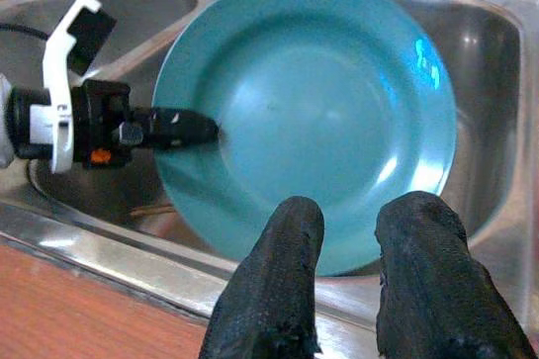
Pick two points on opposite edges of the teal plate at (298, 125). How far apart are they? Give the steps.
Actual span ≈ 21.0 cm
Edge pixels: (196, 232), (404, 14)
Span in pixels = √((404 − 196)² + (232 − 14)²) = 301 px
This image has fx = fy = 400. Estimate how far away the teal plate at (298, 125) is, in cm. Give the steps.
Depth = focal length × actual span / span in pixels = 400 × 21.0 / 301 = 27.9 cm
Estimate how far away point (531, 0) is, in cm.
38.2
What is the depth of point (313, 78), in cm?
30.6
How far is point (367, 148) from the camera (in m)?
0.295
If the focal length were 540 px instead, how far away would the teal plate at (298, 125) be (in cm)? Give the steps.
Depth = focal length × actual span / span in pixels = 540 × 21.0 / 301 = 37.7 cm
